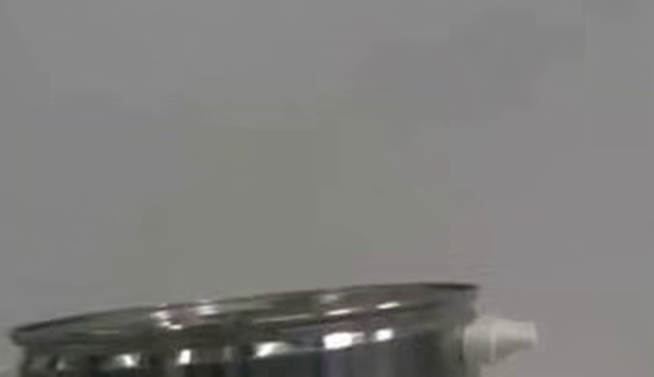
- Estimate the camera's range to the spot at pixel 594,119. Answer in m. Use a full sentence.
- The spot at pixel 594,119 is at a depth of 0.682 m.
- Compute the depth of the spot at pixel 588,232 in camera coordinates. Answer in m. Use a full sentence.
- From where the picture was taken, the spot at pixel 588,232 is about 0.679 m away.
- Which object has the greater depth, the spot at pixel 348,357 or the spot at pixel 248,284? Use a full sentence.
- Between the spot at pixel 348,357 and the spot at pixel 248,284, the greater distance from the camera belongs to the spot at pixel 248,284.
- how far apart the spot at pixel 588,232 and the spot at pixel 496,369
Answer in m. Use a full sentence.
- The real-world distance between the spot at pixel 588,232 and the spot at pixel 496,369 is approximately 0.177 m.
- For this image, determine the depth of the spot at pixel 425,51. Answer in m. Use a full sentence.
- In camera coordinates, the spot at pixel 425,51 has a depth of 0.748 m.
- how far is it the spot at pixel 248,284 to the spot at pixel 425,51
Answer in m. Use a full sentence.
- distance from the spot at pixel 248,284 to the spot at pixel 425,51 is roughly 0.326 m
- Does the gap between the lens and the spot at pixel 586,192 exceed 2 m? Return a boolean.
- False
